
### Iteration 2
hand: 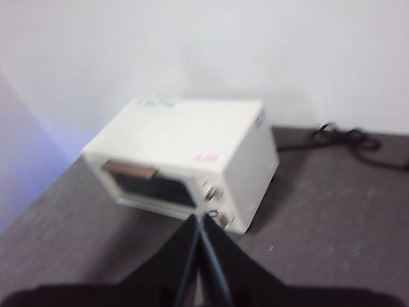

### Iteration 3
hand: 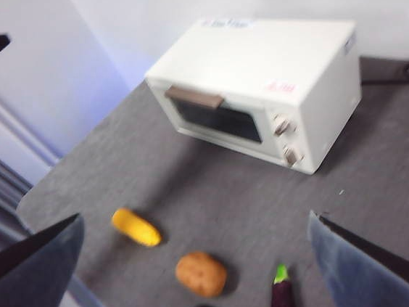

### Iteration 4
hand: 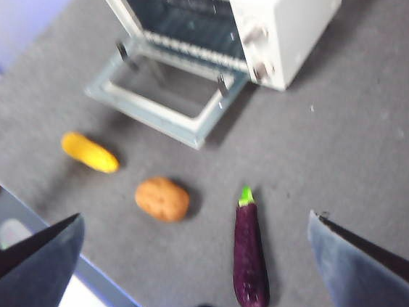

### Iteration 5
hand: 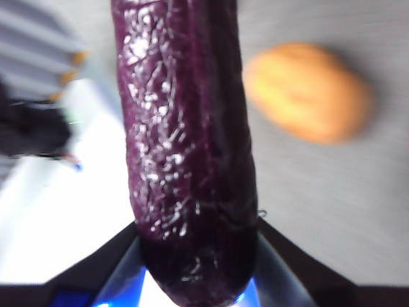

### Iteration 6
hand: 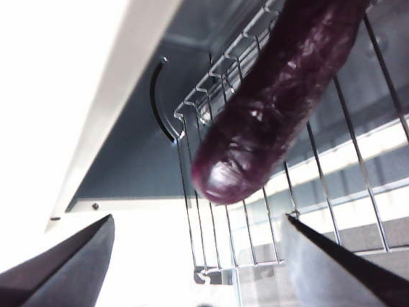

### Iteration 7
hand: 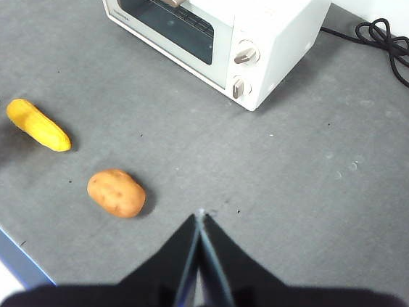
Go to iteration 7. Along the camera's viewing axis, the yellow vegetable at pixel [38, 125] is 0.539 m out.
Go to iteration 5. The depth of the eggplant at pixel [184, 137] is 0.092 m.
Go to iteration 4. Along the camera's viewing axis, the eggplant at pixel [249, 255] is 0.439 m out.
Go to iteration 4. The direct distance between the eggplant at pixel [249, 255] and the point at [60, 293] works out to 0.359 m.
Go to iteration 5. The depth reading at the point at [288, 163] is 0.290 m.
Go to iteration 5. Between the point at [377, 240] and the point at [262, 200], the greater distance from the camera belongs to the point at [262, 200].
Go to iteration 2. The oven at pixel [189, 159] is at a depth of 0.579 m.
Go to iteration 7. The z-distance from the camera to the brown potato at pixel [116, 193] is 0.474 m.
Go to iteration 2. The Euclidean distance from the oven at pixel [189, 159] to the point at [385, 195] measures 0.394 m.
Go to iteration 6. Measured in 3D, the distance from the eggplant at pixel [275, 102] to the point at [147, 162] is 0.207 m.
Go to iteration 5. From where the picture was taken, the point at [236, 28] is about 0.095 m away.
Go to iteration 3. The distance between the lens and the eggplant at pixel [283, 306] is 0.470 m.
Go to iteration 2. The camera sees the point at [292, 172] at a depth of 0.764 m.
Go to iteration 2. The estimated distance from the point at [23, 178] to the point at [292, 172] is 1.348 m.
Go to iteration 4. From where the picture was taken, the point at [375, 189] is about 0.460 m away.
